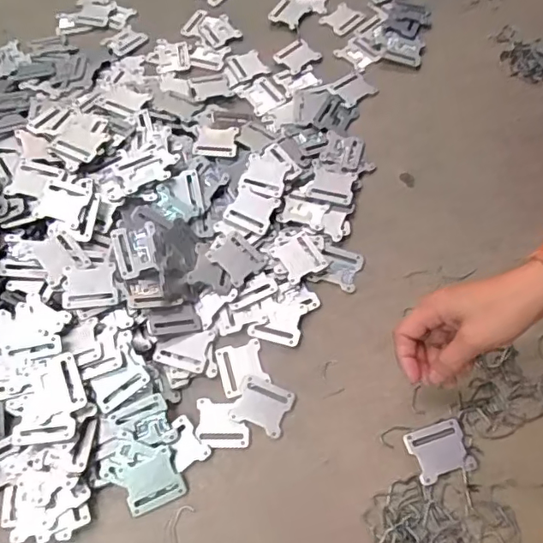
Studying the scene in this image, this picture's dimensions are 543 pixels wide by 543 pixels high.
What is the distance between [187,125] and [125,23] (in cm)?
24.0

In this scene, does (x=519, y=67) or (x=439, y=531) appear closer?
(x=439, y=531)

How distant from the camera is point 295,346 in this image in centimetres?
50.7

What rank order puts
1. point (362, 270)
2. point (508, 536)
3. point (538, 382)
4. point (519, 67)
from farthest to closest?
point (519, 67) > point (362, 270) > point (538, 382) > point (508, 536)

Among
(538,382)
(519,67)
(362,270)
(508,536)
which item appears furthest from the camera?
(519,67)

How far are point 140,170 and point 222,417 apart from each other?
266 millimetres

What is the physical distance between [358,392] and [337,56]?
0.444 metres

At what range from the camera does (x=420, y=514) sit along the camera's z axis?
43.4 cm

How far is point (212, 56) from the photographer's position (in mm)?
711

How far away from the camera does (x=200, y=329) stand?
1.696 feet

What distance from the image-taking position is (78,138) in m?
0.569

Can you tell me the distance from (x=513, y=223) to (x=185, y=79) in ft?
1.417

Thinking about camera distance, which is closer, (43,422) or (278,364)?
(43,422)

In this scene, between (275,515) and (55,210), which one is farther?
(55,210)

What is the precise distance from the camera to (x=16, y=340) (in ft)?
1.550

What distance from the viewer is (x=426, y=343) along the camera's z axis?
45.5cm

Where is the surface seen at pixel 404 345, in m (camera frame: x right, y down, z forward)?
(0.107, 0.060, 0.428)

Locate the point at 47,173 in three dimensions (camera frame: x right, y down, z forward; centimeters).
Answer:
(-23.2, -10.1, 55.0)

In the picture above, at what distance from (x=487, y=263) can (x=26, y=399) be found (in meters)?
0.455

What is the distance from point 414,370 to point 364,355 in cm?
8.1

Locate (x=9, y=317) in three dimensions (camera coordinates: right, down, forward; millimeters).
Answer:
(-237, 41, 481)

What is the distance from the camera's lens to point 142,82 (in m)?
0.666

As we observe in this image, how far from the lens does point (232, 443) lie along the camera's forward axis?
0.472 meters
